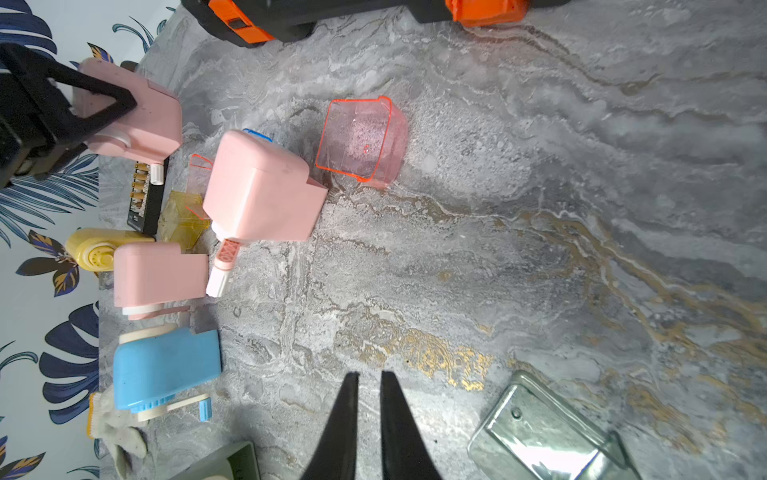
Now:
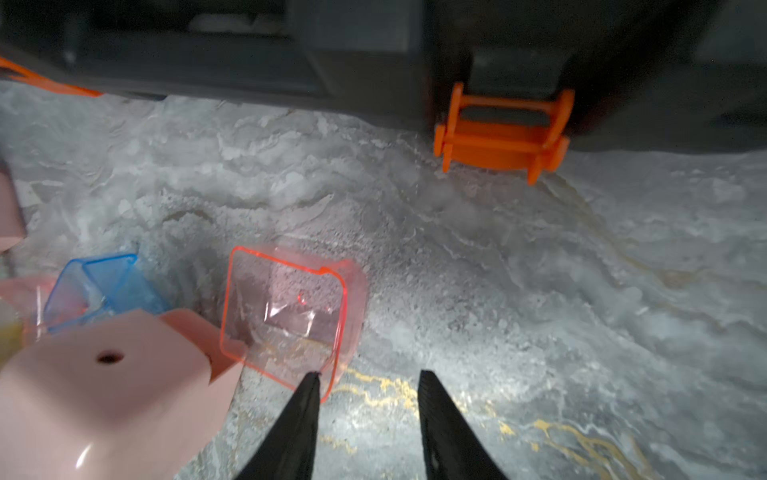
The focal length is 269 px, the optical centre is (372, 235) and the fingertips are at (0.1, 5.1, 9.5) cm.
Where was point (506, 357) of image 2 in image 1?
[501, 168]
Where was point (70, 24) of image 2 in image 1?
out of view
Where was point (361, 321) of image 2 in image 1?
[402, 159]
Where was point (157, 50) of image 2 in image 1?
out of view
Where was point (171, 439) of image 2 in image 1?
[284, 203]
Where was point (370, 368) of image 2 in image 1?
[405, 192]
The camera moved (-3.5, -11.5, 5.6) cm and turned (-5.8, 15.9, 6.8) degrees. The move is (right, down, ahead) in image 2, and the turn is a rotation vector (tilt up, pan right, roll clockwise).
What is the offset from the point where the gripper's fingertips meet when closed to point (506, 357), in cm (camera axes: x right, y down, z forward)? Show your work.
In image 1: (501, 168)
Lens distortion: small
Without the rotation = (501, 168) rotated by (5.8, -15.9, -6.8) degrees = (411, 135)
Disparity in y = 135 - 357 = -222 px
Pixels from centre = 135 - 235 = -100 px
Depth = (focal length * move down - pixels from centre * move ahead) / disparity = (269 * (-11.5) - (-100) * 5.6) / (-222) = (-3093.5 - (-560)) / (-222) = -2533.5 / (-222) = 11.4 cm
Right of the camera ≈ 5.7 cm
Down from the camera ≈ 4.8 cm
Offset = (right, down, depth) - fingertips = (5.7, 4.8, 11.4) - (0.1, 5.1, 9.5) = (5.6, -0.3, 1.9) cm
Would closing now pinch that exact spot? no
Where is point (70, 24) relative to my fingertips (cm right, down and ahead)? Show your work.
In image 1: out of view, so can't triangulate
Depth by eye ≈ 11.0 cm
Right of the camera ≈ -12.4 cm
Down from the camera ≈ -8.1 cm
Offset = (right, down, depth) - fingertips = (-12.4, -8.1, 11.0) - (0.1, 5.1, 9.5) = (-12.5, -13.2, 1.5) cm
Would closing now pinch that exact spot? no
